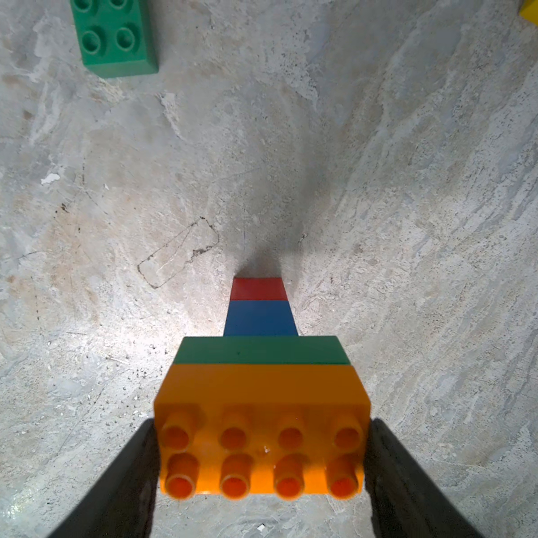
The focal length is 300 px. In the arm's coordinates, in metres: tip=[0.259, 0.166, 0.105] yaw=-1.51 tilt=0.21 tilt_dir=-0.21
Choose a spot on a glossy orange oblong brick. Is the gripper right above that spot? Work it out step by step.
Glossy orange oblong brick: at (265, 428)
Spot straight below the gripper: (261, 438)
Gap right in the picture ≈ 0.000 m
Gap up in the picture ≈ 0.008 m
Picture right, in the arm's axes = (cos(yaw), sin(yaw)) = (cos(-1.51), sin(-1.51)) = (0.061, -0.998)
Picture up, in the arm's axes = (-sin(yaw), cos(yaw)) = (0.998, 0.061)
Move = gap right × picture right + gap up × picture up = 0.000 × (0.061, -0.998) + 0.008 × (0.998, 0.061) = (0.008, 0.000) m
New position = tip + move = (0.259, 0.166) + (0.008, 0.000) = (0.267, 0.166) m
Length of the move = √(0.008² + 0.000²) = 0.008 m
Lined up (within 0.02 m)? 0.008 < 0.02, so yes
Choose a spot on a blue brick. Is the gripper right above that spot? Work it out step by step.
Blue brick: at (256, 318)
Spot straight below the gripper: (261, 438)
Gap right in the picture ≈ 0.001 m
Gap up in the picture ≈ 0.013 m
Picture right, in the arm's axes = (cos(yaw), sin(yaw)) = (cos(-1.51), sin(-1.51)) = (0.061, -0.998)
Picture up, in the arm's axes = (-sin(yaw), cos(yaw)) = (0.998, 0.061)
Move = gap right × picture right + gap up × picture up = 0.001 × (0.061, -0.998) + 0.013 × (0.998, 0.061) = (0.013, 0.000) m
New position = tip + move = (0.259, 0.166) + (0.013, 0.000) = (0.272, 0.166) m
Length of the move = √(0.013² + 0.000²) = 0.013 m
Lined up (within 0.02 m)? 0.013 < 0.02, so yes
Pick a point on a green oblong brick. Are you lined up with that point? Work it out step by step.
Green oblong brick: at (202, 350)
Spot straight below the gripper: (261, 438)
Gap right in the picture ≈ -0.020 m
Gap up in the picture ≈ 0.019 m
Picture right, in the arm's axes = (cos(yaw), sin(yaw)) = (cos(-1.51), sin(-1.51)) = (0.061, -0.998)
Picture up, in the arm's axes = (-sin(yaw), cos(yaw)) = (0.998, 0.061)
Move = gap right × picture right + gap up × picture up = -0.020 × (0.061, -0.998) + 0.019 × (0.998, 0.061) = (0.018, 0.021) m
New position = tip + move = (0.259, 0.166) + (0.018, 0.021) = (0.277, 0.187) m
Length of the move = √(0.018² + 0.021²) = 0.028 m
Lined up (within 0.02 m)? 0.028 ≥ 0.02, so no
